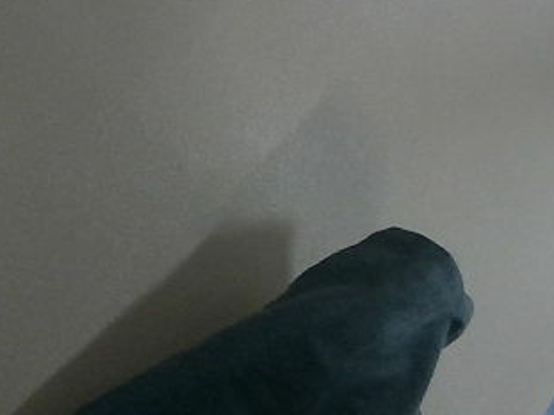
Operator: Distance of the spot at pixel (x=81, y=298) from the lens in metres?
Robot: Its depth is about 0.223 metres.
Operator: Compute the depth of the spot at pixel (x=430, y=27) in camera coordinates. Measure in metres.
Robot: It's about 0.289 metres away.
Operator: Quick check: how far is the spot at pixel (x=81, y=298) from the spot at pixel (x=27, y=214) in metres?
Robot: About 0.027 metres, straight-line.
